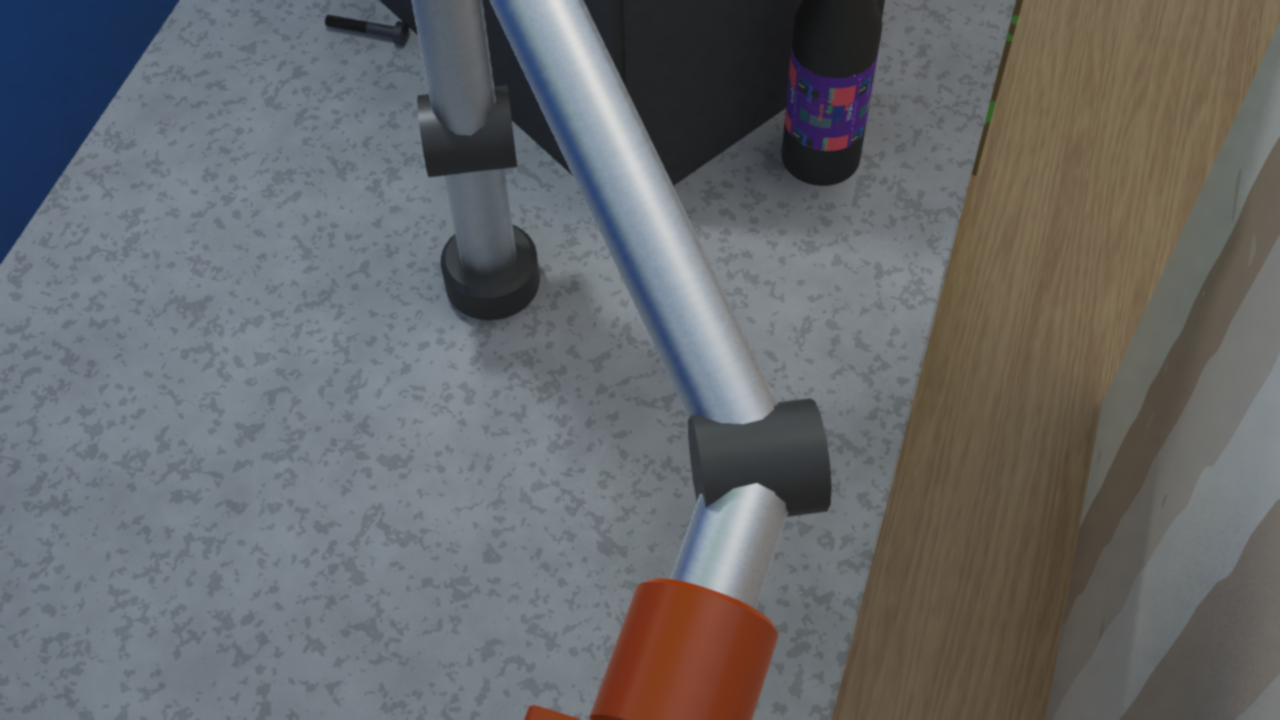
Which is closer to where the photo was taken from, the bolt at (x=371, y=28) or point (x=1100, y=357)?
Between the bolt at (x=371, y=28) and point (x=1100, y=357), the one more in the foreground is the bolt at (x=371, y=28).
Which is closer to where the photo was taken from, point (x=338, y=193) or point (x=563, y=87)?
Between point (x=338, y=193) and point (x=563, y=87), the one more in the foreground is point (x=563, y=87).
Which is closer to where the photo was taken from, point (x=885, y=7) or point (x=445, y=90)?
Between point (x=885, y=7) and point (x=445, y=90), the one more in the foreground is point (x=445, y=90).
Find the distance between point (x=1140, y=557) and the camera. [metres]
The range from the camera to point (x=1140, y=557) is 1.33 metres.
